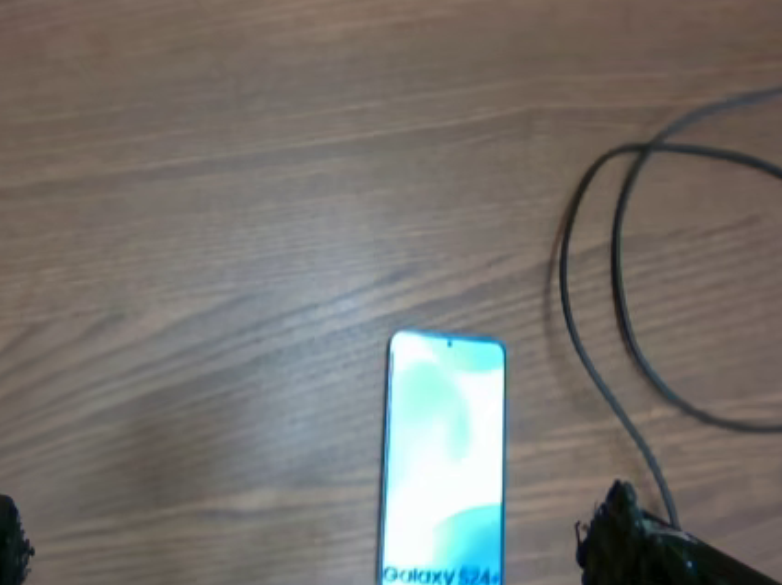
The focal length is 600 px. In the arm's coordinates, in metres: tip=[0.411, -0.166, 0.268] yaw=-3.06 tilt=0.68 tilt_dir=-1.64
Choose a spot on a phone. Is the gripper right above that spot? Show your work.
Phone: at (438, 560)
Going straight down, the gripper lands at: (256, 471)
Offset right in the picture ≈ 0.108 m
Offset up in the picture ≈ -0.050 m
Picture right, in the arm's axes = (cos(yaw), sin(yaw)) = (cos(-3.06), sin(-3.06)) = (-0.997, -0.082)
Picture up, in the arm's axes = (-sin(yaw), cos(yaw)) = (0.082, -0.997)
Move = offset right × picture right + offset up × picture up = 0.108 × (-0.997, -0.082) + (-0.050) × (0.082, -0.997) = (-0.112, 0.041) m
New position = tip + move = (0.411, -0.166) + (-0.112, 0.041) = (0.299, -0.125) m
Distance to move = √((-0.112)² + 0.041²) = 0.119 m
Lined up (within 0.02 m)? 0.119 ≥ 0.02, so no
